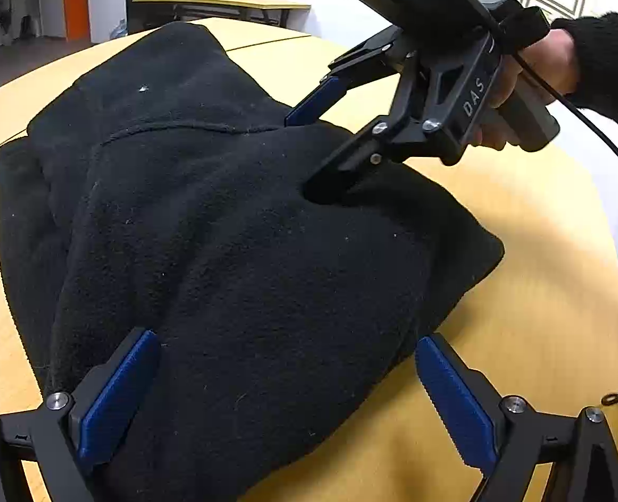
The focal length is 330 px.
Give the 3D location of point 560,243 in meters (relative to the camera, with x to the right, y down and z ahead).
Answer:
(0.310, -0.008, 0.314)

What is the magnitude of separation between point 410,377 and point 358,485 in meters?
0.073

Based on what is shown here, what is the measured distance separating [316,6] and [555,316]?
2.029 m

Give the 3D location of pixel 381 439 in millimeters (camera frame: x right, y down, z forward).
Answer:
(41, 104, 156)

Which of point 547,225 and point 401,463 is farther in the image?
point 547,225

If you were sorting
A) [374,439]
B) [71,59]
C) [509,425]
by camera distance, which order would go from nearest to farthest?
[509,425] → [374,439] → [71,59]

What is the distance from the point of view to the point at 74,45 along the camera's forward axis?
3.096 metres

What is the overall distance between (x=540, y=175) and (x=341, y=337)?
19.43 inches

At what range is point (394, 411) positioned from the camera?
167 millimetres

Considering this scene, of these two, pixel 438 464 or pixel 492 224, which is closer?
pixel 438 464

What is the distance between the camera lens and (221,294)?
0.433 feet

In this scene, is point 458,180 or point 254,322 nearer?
point 254,322

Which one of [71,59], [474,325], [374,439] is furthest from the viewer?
[71,59]

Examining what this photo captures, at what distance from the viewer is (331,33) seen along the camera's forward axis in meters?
1.640

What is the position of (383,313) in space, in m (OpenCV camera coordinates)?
(0.034, 0.028, 0.143)

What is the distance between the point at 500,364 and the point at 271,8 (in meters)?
1.905

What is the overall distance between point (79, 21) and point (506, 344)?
18.104ft

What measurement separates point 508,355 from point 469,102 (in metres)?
0.190

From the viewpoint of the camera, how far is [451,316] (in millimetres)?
221

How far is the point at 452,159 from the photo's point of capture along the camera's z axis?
10.8 centimetres

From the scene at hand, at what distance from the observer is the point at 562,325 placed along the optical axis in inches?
9.00

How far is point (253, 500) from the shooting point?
0.124m

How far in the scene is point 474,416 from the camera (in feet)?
0.231
